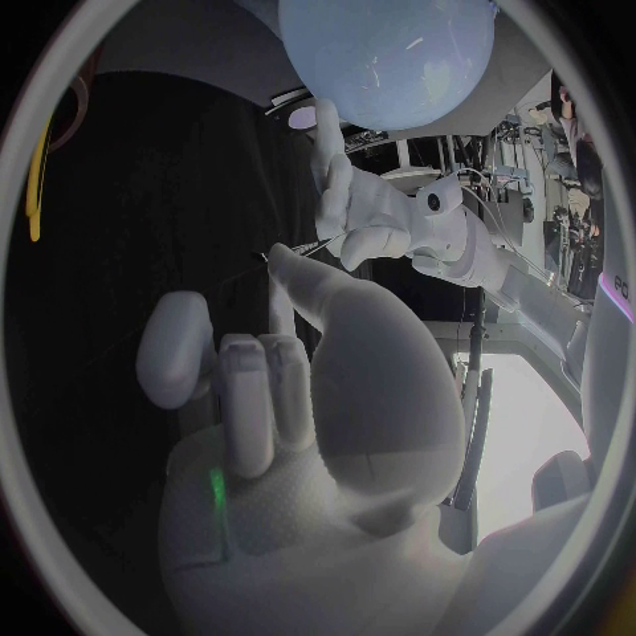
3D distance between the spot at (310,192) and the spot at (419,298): 227.4 centimeters
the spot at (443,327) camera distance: 231.7 centimeters
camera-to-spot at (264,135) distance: 64.4 centimeters
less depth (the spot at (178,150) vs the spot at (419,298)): the spot at (178,150)
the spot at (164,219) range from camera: 37.0 centimeters
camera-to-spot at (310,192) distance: 100.4 centimeters
